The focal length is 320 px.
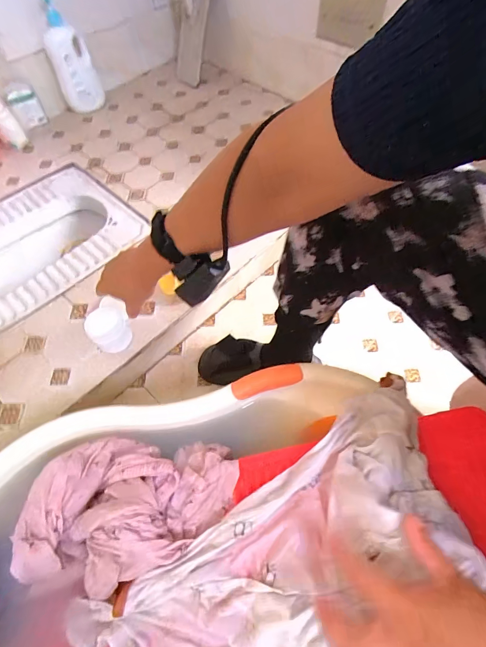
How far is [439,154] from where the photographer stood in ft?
0.823

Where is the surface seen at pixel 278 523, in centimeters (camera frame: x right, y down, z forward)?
(3.8, 21.5, 33.9)

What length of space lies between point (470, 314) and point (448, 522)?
0.200 m

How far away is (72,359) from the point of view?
606mm

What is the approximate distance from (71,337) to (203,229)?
0.456m

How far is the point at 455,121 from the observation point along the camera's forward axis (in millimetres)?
230

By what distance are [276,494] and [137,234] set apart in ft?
2.131

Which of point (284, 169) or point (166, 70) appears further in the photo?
point (166, 70)

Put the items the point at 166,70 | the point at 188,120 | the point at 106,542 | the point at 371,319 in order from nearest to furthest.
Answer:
the point at 106,542, the point at 371,319, the point at 188,120, the point at 166,70

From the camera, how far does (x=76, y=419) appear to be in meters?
0.430

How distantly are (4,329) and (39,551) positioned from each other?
1.491 feet

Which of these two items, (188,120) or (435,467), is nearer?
(435,467)

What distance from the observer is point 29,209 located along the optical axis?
2.727 ft

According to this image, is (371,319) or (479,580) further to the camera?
(371,319)

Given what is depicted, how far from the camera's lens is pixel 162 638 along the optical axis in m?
0.319

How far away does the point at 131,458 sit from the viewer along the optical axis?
0.406m

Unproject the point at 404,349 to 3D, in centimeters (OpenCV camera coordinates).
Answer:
(34.0, 5.6, 67.6)

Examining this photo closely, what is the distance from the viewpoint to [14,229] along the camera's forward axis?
0.827 meters

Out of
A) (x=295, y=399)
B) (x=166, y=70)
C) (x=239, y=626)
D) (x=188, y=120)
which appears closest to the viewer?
(x=239, y=626)

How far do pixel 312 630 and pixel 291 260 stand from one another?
394mm

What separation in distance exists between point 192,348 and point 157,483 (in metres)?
0.336

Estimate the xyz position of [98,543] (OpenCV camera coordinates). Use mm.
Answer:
(-153, 234, 335)

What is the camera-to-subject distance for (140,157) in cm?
92.5
